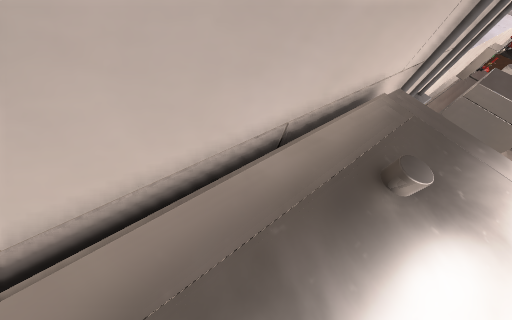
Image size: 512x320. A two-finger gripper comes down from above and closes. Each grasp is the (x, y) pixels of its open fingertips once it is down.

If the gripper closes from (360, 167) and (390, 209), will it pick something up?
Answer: No

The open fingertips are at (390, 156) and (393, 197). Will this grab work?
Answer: Yes

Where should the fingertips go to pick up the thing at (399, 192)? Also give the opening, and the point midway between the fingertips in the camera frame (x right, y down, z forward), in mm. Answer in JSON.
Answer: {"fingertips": [[380, 159], [422, 201]], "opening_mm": 62, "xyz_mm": [174, 23, 225]}

